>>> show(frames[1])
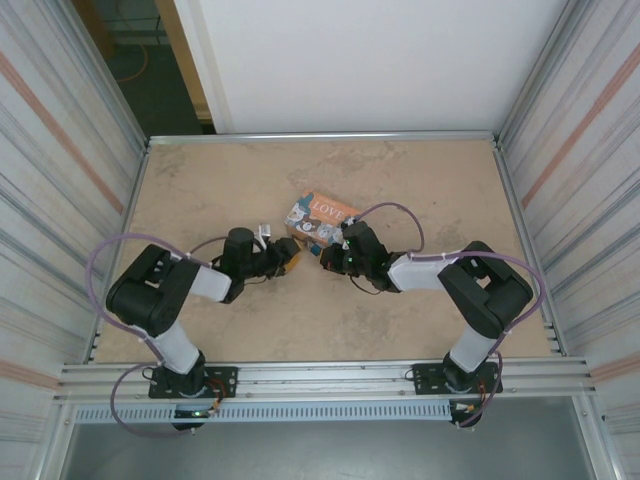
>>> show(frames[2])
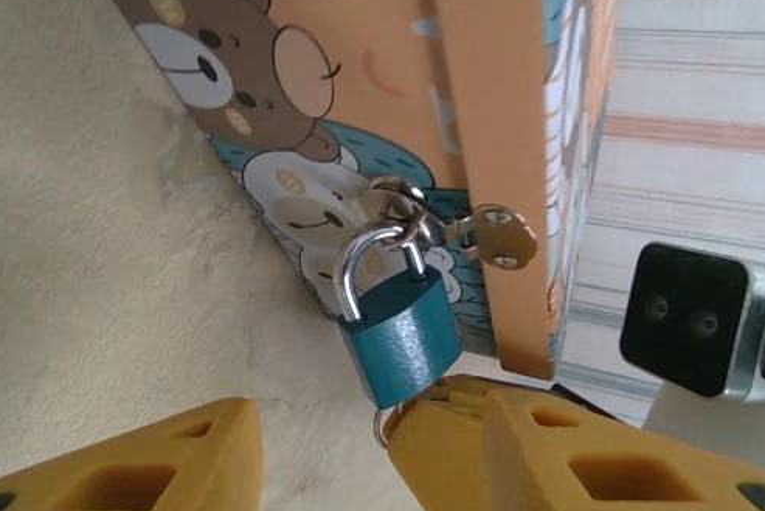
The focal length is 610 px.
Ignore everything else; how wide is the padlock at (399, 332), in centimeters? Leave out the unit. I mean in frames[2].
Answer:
2.3
